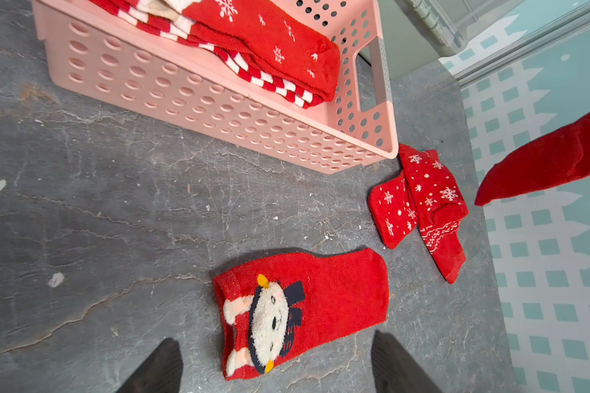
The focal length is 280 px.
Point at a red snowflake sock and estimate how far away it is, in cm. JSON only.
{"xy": [436, 197], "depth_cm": 45.1}
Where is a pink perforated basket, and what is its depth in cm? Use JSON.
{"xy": [125, 66], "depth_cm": 16.4}
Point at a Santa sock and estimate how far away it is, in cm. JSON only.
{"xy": [294, 301], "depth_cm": 25.1}
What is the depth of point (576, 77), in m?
0.624
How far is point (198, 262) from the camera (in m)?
0.220
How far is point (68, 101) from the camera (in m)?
0.190
